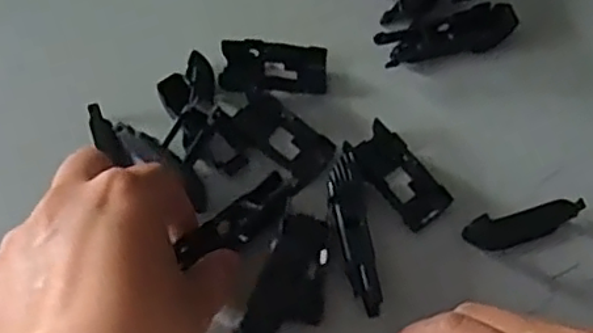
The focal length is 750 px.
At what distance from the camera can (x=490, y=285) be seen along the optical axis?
0.332 m

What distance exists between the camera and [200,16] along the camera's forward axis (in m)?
0.413

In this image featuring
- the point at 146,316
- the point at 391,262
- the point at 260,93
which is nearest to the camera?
the point at 146,316

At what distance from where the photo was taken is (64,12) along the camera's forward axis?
42.7 cm

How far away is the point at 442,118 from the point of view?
37.4cm

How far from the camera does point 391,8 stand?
39.6 cm

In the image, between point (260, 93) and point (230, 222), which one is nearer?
point (230, 222)

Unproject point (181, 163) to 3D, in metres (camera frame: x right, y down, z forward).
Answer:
(-0.052, -0.001, 0.342)

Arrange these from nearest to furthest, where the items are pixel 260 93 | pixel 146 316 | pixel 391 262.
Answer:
pixel 146 316
pixel 391 262
pixel 260 93

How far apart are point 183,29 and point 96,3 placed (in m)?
0.057

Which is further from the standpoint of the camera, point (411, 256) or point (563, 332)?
point (411, 256)

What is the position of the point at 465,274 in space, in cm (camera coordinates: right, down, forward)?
(7.5, 4.8, 33.3)

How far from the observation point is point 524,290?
0.332m

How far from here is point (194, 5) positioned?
0.417 m

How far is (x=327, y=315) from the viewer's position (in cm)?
32.2

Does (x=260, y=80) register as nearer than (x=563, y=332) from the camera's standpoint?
No

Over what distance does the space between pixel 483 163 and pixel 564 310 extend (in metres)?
0.078

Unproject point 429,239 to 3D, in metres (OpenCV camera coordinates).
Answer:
(0.061, 0.033, 0.342)

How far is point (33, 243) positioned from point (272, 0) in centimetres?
20.8

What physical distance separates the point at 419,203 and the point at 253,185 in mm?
77

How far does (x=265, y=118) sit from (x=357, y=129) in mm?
45

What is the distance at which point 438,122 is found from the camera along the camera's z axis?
0.373 m

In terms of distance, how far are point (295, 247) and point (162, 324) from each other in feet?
0.358
